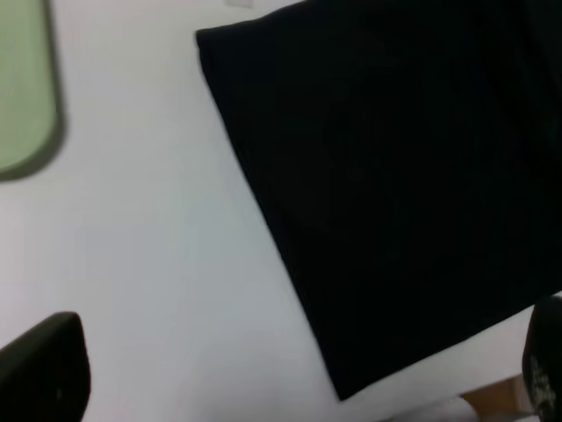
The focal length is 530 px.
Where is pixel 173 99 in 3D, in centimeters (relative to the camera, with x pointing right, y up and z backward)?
(-6.4, 6.5, -32.3)

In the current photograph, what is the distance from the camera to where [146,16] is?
32.7cm

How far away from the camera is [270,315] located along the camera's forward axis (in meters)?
0.316

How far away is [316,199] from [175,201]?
85 mm

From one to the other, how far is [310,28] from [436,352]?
220 millimetres

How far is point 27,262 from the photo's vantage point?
0.926ft

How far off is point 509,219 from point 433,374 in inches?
4.58

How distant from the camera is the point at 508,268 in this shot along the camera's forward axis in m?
0.360

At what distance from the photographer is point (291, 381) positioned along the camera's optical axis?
313 mm

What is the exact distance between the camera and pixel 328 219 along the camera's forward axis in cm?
32.7

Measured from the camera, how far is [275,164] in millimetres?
322

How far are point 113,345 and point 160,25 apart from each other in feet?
0.623

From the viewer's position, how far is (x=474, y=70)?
378 mm

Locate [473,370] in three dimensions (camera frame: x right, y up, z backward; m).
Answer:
(0.125, -0.105, -0.349)

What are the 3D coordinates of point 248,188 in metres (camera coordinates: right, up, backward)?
(-0.020, 0.012, -0.327)

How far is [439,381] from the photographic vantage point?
34.0cm

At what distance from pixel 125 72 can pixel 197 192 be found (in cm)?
8.2

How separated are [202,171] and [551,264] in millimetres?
244
